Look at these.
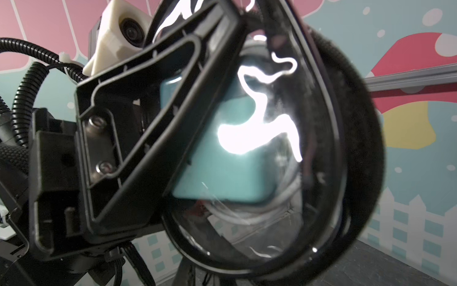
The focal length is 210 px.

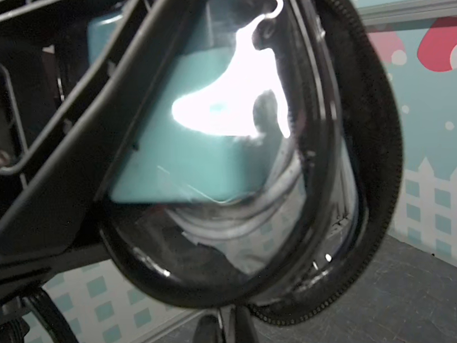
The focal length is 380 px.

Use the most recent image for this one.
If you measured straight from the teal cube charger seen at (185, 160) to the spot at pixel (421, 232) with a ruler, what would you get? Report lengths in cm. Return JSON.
{"value_cm": 81}
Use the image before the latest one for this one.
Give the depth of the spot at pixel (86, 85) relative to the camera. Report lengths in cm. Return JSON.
{"value_cm": 9}
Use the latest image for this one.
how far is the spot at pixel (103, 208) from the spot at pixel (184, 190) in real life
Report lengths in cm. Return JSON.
{"value_cm": 3}
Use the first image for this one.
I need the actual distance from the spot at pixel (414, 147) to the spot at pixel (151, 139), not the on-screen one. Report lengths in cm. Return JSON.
{"value_cm": 65}
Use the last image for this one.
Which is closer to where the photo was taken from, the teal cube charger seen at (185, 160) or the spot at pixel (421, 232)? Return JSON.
{"value": "teal cube charger seen at (185, 160)"}
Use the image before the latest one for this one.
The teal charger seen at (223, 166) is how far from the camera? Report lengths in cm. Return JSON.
{"value_cm": 7}
